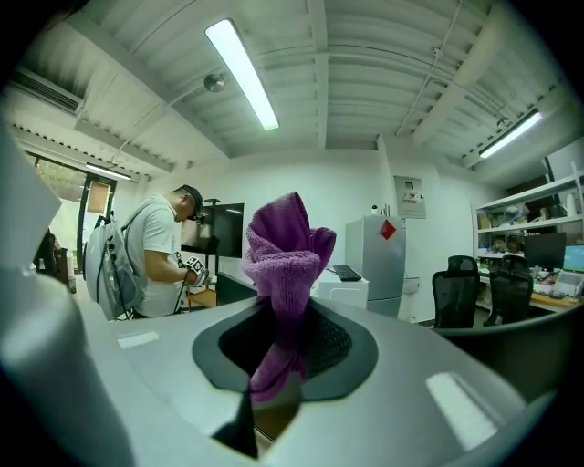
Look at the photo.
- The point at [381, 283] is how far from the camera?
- Roughly 1.096 metres
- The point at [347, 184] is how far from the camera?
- Roughly 1.757 metres
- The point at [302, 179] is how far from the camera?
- Roughly 1.872 metres
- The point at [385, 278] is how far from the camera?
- Roughly 1.096 metres
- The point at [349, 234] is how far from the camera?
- Roughly 1.562 metres
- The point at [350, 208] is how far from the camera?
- Roughly 1.728 metres
